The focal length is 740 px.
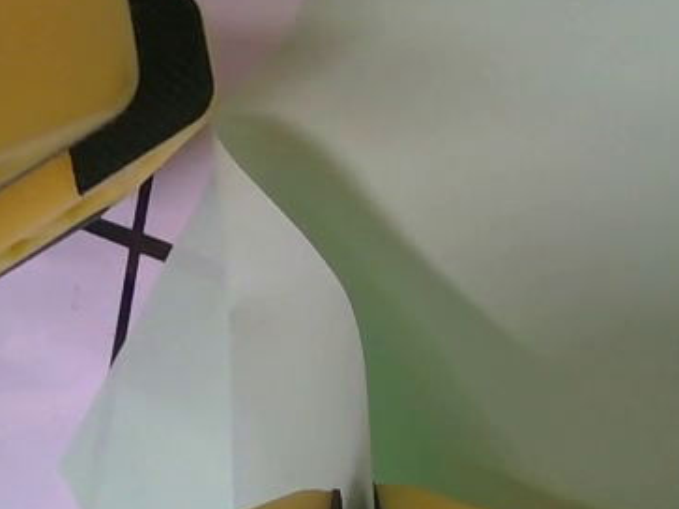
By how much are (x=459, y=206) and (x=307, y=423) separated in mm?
43

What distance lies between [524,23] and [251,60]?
2.06 inches

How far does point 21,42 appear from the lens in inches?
2.14

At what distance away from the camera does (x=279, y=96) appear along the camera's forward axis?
126 mm

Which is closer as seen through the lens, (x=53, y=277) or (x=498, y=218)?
(x=498, y=218)

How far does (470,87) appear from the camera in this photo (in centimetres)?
10.2

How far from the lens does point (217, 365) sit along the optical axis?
0.134 m

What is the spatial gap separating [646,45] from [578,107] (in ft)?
0.034

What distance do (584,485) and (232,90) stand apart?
8.8 cm

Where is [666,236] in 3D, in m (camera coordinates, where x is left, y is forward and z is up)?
(-0.038, 0.085, 0.002)

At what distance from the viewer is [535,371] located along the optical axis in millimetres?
94

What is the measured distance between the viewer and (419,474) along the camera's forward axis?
0.345 ft

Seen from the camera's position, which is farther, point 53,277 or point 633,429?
point 53,277

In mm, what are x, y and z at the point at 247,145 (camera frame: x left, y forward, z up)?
(16, 131, 19)

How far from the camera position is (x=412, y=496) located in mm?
85

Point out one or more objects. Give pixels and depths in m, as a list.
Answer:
- paper (640, 133): 0.087 m

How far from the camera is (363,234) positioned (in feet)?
0.371
